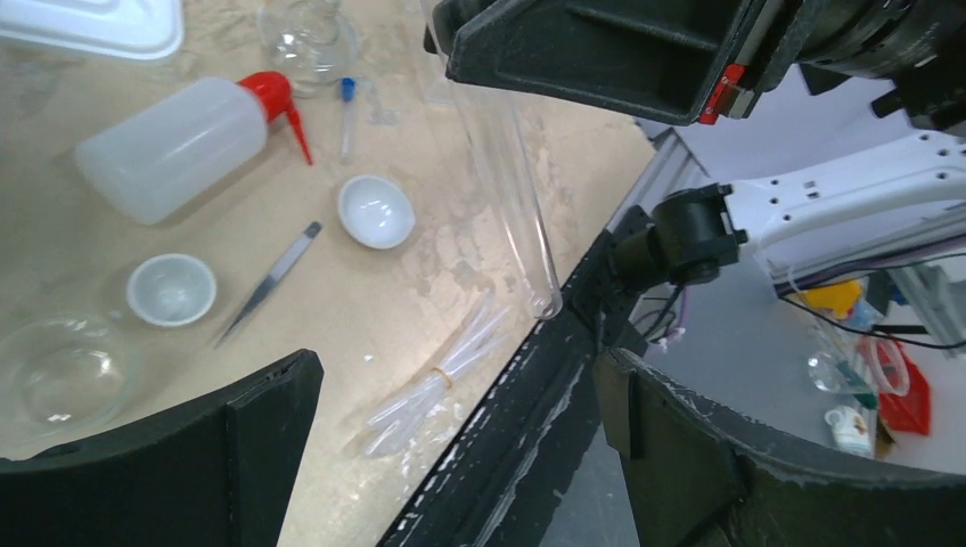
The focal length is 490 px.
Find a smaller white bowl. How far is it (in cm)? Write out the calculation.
Location: (377, 215)
Edge pixels: (346, 183), (403, 240)
Span in pixels = sqrt((403 - 346)**2 + (240 - 183)**2) = 81 px
Real span ~ 6.5 cm
Distance from the camera = focal length * real span / span in pixels = 490 * 6.5 / 81 = 39.3 cm
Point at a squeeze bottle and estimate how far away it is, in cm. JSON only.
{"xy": [152, 162], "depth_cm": 29.5}
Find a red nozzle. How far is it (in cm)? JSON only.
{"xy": [270, 86], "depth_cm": 36.1}
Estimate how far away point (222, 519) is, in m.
0.092
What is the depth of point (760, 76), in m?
0.149
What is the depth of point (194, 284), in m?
0.305
